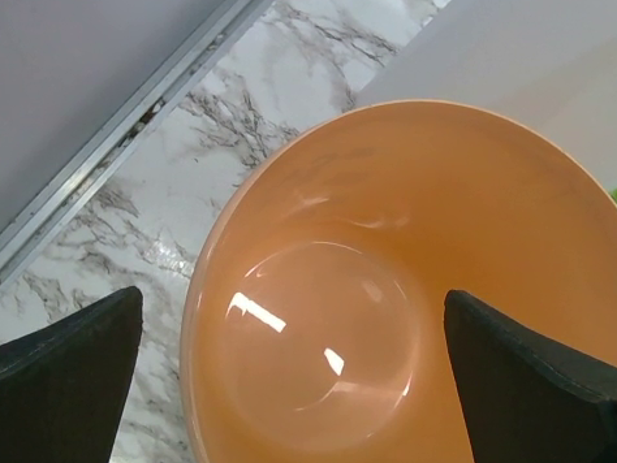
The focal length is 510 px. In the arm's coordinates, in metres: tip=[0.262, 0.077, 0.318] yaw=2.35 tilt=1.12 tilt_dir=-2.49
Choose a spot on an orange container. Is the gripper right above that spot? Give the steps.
Orange container: pixel (514, 204)
Where the gripper would land: (221, 338)
Gap right in the picture ≈ 0.157 m
Gap up in the picture ≈ 0.072 m
Picture right, in the arm's axes = (cos(yaw), sin(yaw)) = (cos(2.35), sin(2.35)) = (-0.703, 0.711)
Picture up, in the arm's axes = (-sin(yaw), cos(yaw)) = (-0.711, -0.703)
Move = gap right × picture right + gap up × picture up = 0.157 × (-0.703, 0.711) + 0.072 × (-0.711, -0.703) = (-0.162, 0.061) m
Target = tip + move = (0.262, 0.077) + (-0.162, 0.061) = (0.100, 0.138) m
Distance to move = √((-0.162)² + 0.061²) = 0.173 m
Lined up (within 0.02 m)? 0.173 ≥ 0.02, so no
